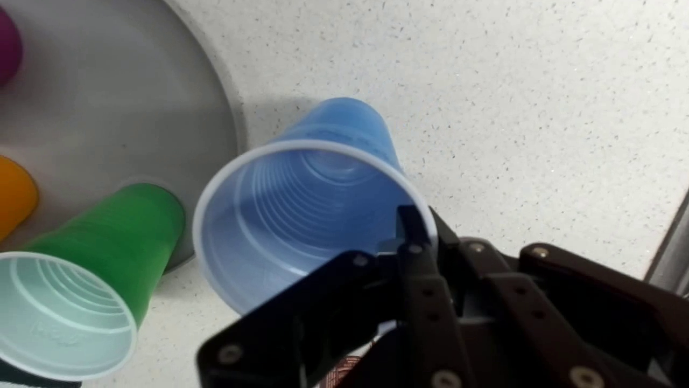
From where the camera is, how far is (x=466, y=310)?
0.12 metres

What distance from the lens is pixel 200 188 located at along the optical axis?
310 millimetres

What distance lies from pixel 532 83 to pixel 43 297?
1.158 feet

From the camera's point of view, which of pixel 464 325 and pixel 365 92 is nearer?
pixel 464 325

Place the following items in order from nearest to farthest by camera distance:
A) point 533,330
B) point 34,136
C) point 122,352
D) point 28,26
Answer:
point 533,330 → point 122,352 → point 28,26 → point 34,136

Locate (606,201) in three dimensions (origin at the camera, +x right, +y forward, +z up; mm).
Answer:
(211, 321, -5)

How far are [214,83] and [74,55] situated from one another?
3.73 inches

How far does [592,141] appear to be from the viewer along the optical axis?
0.30 metres

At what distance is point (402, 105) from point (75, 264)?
0.22 metres

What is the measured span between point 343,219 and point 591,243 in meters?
0.24

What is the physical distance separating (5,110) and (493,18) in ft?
1.14

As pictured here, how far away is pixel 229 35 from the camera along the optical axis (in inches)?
10.46

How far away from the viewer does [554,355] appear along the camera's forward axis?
0.243ft

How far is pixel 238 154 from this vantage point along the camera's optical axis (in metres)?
0.30

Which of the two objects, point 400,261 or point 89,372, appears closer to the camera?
point 400,261

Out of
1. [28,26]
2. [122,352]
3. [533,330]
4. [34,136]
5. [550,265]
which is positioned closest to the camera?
[533,330]

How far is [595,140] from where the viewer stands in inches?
11.76

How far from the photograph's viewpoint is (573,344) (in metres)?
0.08

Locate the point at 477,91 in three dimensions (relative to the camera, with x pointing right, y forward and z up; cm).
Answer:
(9.3, 28.2, 7.3)

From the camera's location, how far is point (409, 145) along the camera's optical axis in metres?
0.30

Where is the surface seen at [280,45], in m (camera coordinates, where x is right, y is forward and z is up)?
(-0.045, 0.269, 0.101)

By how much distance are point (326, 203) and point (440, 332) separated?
156 mm

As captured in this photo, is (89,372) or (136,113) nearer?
(89,372)
